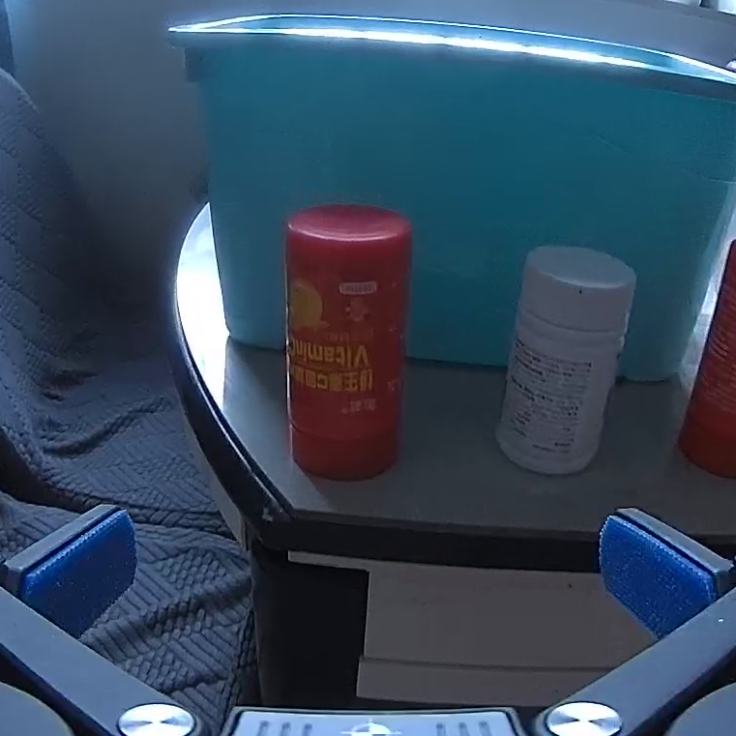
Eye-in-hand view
The physical width of the white lid located at [577, 287] comes out to 45 mm.
Between the white lid located at [577, 287] and the teal bin, the nearer to the camera turns out to be the white lid.
The distance from the white lid located at [577, 287] to the teal bin located at [503, 139] is 88 mm.
